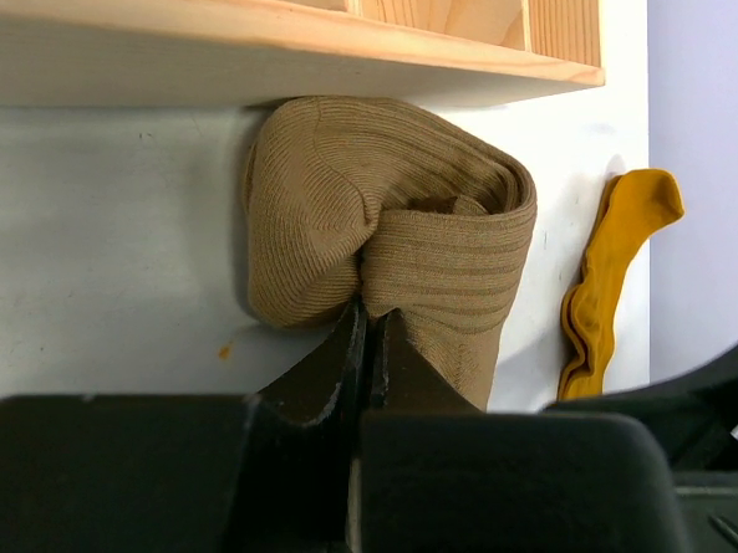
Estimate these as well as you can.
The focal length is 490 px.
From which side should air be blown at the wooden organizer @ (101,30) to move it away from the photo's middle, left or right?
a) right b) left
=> a
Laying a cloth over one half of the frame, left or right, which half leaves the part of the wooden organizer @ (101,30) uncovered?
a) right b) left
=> a
